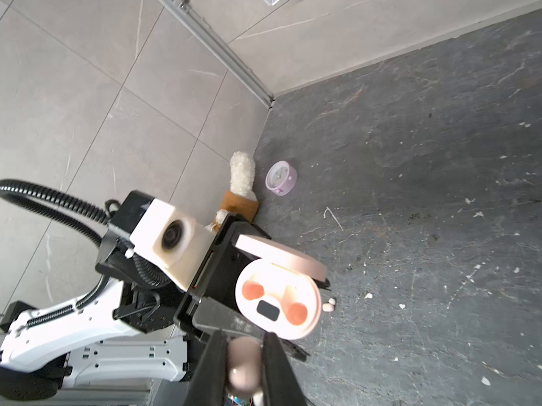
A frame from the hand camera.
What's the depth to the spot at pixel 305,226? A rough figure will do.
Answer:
0.62m.
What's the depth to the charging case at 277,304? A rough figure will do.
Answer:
0.17m.
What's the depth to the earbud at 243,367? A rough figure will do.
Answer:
0.08m.
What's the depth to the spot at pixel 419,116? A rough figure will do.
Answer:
0.54m.
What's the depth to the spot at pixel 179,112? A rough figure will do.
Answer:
0.77m.
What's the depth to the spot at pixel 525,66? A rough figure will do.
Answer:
0.45m.
